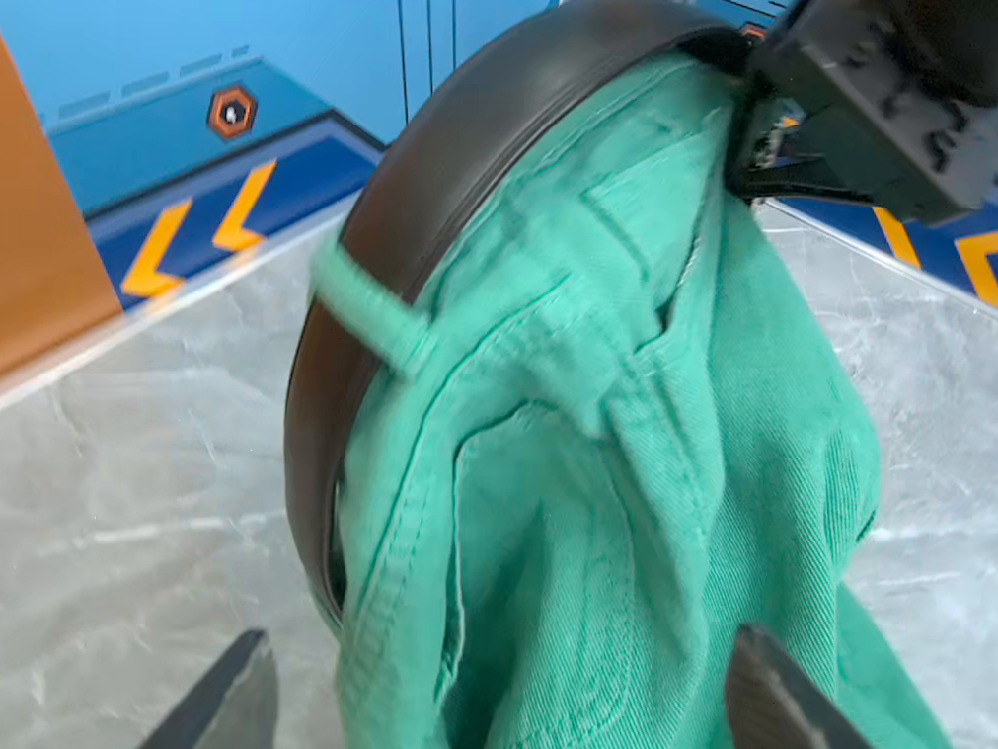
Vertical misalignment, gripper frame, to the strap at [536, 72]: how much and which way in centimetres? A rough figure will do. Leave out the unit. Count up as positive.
+5

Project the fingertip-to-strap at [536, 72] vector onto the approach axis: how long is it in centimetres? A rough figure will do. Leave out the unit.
13

